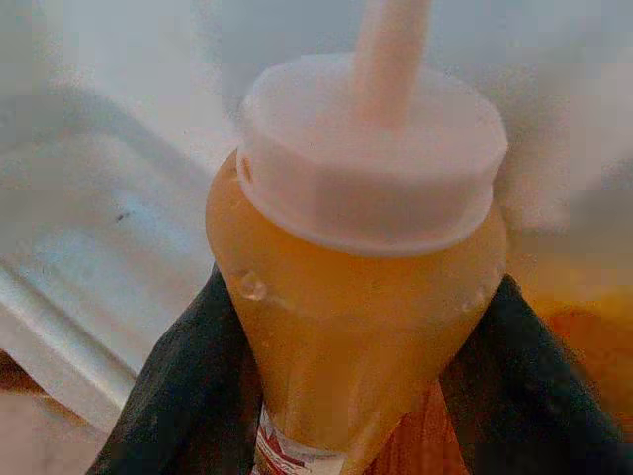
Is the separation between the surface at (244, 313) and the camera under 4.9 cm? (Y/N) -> N
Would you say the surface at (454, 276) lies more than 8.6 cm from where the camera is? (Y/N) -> N
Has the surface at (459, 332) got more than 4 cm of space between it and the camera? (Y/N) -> Y
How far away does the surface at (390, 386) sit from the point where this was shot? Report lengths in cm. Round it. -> 6
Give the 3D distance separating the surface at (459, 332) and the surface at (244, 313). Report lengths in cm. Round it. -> 3
